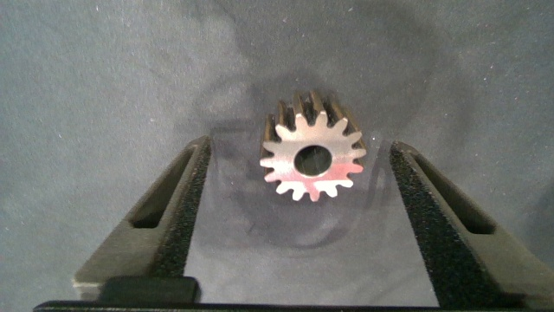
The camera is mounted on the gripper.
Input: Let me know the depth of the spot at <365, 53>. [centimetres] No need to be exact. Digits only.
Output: 12
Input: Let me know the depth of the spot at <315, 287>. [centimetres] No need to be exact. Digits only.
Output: 20
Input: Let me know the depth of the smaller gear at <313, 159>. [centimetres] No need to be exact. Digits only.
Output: 12
